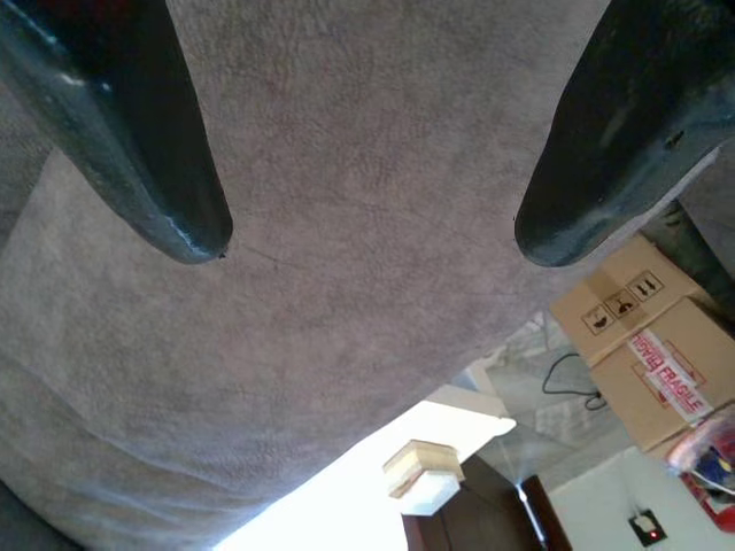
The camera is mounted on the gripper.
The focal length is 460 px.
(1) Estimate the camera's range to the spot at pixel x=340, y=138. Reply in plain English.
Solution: Estimated at 18.7 centimeters.
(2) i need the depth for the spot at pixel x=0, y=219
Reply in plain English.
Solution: Approximately 31.1 centimeters.
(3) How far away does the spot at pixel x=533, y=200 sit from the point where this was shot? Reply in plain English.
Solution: It's roughly 9.5 centimeters from the lens.
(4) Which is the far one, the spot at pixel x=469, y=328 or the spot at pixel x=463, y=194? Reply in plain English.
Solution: The farther one is the spot at pixel x=469, y=328.
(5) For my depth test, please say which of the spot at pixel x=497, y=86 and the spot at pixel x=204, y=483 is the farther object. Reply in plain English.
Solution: The spot at pixel x=204, y=483.
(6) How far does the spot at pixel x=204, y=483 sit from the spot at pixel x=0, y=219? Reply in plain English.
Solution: Looks like 23.5 centimeters.
